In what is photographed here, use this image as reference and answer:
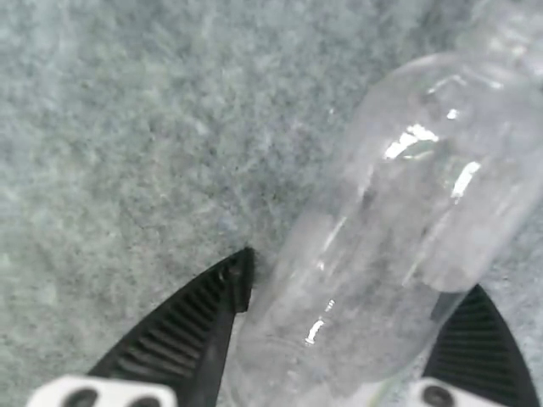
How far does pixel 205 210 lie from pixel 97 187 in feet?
0.102

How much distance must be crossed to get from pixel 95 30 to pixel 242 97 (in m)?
0.040

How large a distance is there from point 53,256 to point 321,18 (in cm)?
10.3

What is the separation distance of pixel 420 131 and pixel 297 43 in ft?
0.129

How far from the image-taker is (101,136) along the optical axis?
0.105 meters

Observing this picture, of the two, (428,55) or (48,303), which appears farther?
(48,303)

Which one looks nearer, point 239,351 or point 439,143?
point 439,143

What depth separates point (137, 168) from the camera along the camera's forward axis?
0.108 meters

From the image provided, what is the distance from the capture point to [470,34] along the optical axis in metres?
0.099

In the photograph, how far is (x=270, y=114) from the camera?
0.104m

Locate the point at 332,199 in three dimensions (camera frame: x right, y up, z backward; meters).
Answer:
(0.015, 0.001, -0.110)

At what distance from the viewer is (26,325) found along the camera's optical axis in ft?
0.409

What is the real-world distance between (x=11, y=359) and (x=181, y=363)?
8.3cm

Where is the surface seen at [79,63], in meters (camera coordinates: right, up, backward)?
(-0.052, 0.036, -0.099)

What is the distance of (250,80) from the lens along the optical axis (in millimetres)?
101

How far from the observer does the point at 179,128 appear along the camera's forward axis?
105mm

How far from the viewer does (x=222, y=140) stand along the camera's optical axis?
106 millimetres

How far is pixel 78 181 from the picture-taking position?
0.109 m

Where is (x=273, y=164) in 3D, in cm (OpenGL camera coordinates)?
(-0.2, 1.1, -10.9)

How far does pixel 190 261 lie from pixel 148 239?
1.4 cm
